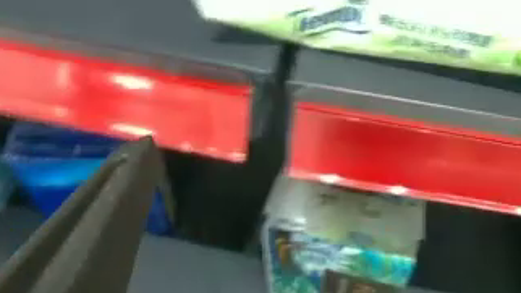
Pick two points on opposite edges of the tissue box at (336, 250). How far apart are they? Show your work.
Actual size ≈ 13.5 cm
Edge pixels: (262, 233), (413, 269)
Apparent size = √((413 − 262)² + (269 − 233)²) = 155 px
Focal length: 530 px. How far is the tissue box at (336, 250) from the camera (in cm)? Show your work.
Depth = focal length × actual size ÷ apparent size = 530 × 13.5 ÷ 155 = 46.2 cm
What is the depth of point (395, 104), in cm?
25.6
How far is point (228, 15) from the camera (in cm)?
24.4
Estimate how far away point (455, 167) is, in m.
0.255
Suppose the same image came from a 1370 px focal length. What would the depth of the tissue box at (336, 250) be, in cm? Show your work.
Depth = focal length × actual size ÷ apparent size = 1370 × 13.5 ÷ 155 = 119.3 cm
